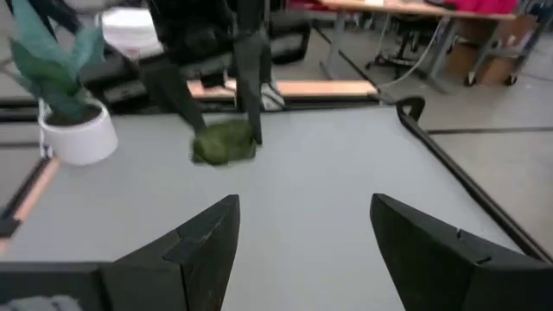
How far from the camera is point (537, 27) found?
2.657 m

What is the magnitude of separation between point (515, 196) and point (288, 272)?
1.949m

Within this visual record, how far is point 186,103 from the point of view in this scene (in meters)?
0.206

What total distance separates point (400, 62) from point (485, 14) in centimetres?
79.7

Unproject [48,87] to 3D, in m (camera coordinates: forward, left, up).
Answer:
(0.390, 0.323, 0.098)

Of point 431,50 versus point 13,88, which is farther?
point 431,50

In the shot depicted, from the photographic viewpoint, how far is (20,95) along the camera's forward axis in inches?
23.26

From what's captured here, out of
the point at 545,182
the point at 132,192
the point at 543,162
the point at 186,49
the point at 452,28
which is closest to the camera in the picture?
the point at 186,49

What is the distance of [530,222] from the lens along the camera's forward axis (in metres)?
1.531

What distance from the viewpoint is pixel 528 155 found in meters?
2.014

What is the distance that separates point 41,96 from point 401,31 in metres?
3.053

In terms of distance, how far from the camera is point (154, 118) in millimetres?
578

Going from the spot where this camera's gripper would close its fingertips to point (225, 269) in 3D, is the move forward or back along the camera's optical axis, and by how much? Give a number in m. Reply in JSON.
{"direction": "back", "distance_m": 0.022}

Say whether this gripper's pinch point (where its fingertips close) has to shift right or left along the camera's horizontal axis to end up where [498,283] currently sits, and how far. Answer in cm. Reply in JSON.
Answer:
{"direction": "right", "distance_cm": 3.1}

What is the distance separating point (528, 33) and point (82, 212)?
3.776 m

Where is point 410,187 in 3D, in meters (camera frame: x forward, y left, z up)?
(0.489, -0.235, -0.055)

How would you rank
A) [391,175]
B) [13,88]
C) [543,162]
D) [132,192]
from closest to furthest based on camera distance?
1. [132,192]
2. [391,175]
3. [13,88]
4. [543,162]

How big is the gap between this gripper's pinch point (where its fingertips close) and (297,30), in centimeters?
17.5

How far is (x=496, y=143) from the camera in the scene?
2096mm

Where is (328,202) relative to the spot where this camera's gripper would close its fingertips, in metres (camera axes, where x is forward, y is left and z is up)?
(0.339, -0.072, -0.055)

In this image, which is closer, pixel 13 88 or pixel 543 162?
pixel 13 88

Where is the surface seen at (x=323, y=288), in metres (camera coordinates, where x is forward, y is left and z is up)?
(0.342, -0.057, -0.163)

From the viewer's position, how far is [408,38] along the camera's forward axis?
2885 millimetres

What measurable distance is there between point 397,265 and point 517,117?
3.155m

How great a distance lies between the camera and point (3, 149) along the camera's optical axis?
0.482 meters

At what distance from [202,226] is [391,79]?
307.6 centimetres

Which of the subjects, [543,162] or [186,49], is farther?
[543,162]
